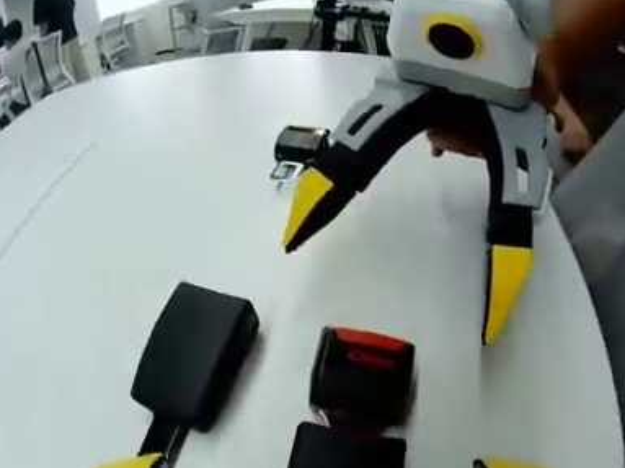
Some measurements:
Question: Find the depth of the surface at 41,401. Use m. Digits only.
Answer: 0.157

Question: What's the straight distance from the surface at 433,185 over to the surface at 41,401, in m? Digits only.
Answer: 0.365

Question: What depth does the camera see the surface at 154,348 at, in m? Digits only.
Answer: 0.162

Question: For this image, determine the depth of the surface at 48,216. Use m. Digits only.
Answer: 0.304

Question: distance from camera to the surface at 596,447, in m? Digits only.
Answer: 0.128

Question: I want to know how far the surface at 144,302 is from the camera. Use m. Digits only.
Answer: 0.217

